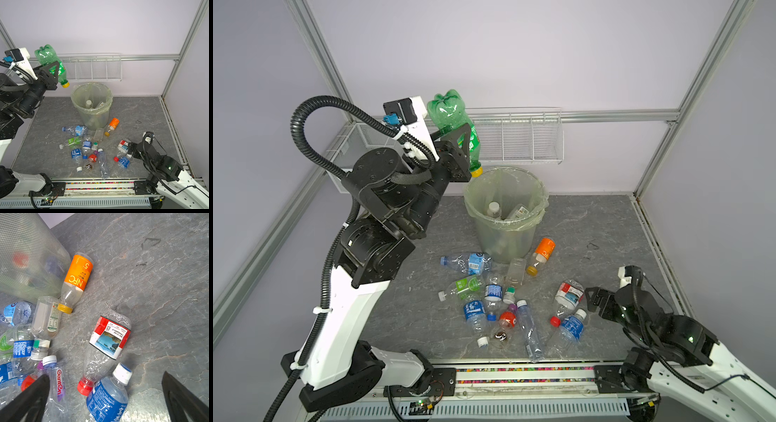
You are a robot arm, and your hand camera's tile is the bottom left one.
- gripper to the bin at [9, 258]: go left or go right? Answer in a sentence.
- To center on the bin at [9, 258], the arm must translate left.
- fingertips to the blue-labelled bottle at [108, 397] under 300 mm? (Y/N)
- Y.
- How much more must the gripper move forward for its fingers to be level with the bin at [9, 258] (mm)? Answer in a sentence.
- Measured along the approach axis, the fingertips are short of the bin at [9, 258] by 208 mm.
